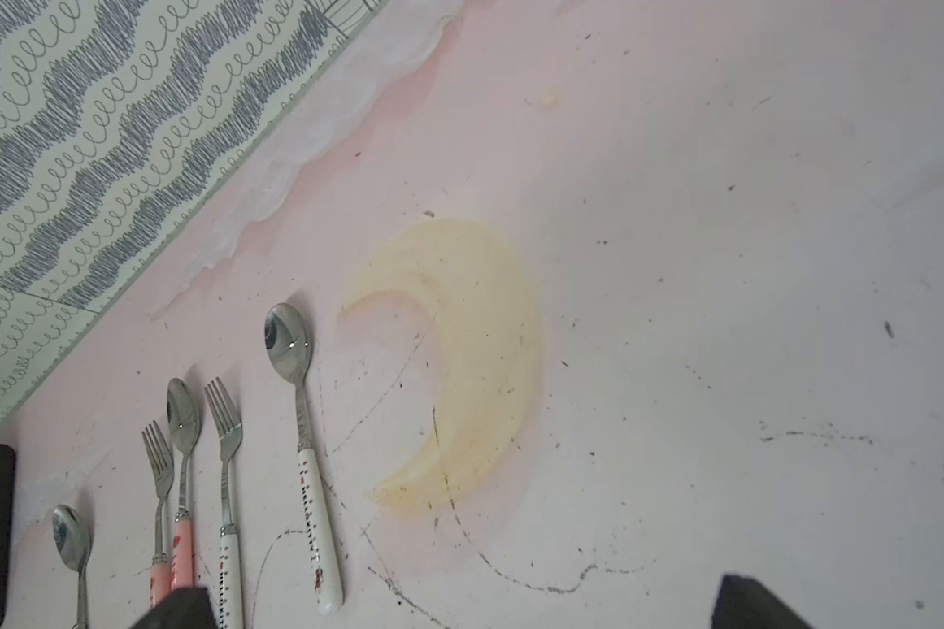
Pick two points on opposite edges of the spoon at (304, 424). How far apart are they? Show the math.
Physical span ≈ 17.2 cm
Edge pixels: (280, 304), (340, 605)
Apparent span = √((340 - 280)² + (605 - 304)²) = 307 px
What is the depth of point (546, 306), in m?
0.261
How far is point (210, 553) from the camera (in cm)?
36.1
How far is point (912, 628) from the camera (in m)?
0.158
